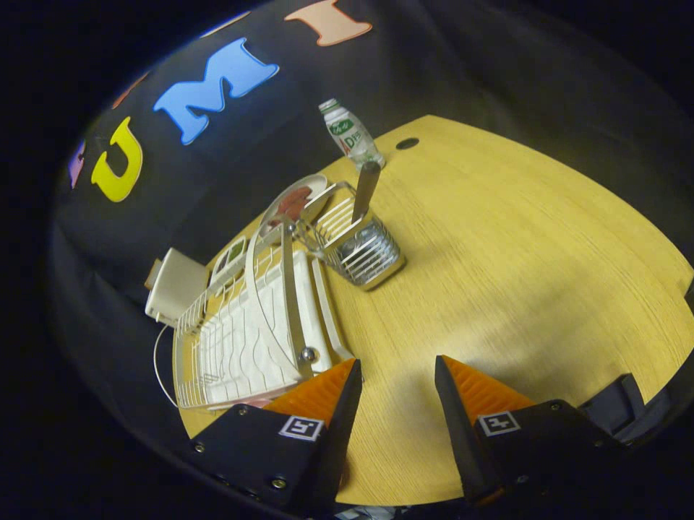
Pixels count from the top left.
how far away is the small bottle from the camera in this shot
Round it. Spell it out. fifteen inches
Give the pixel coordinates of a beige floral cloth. no beige floral cloth visible
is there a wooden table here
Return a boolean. true
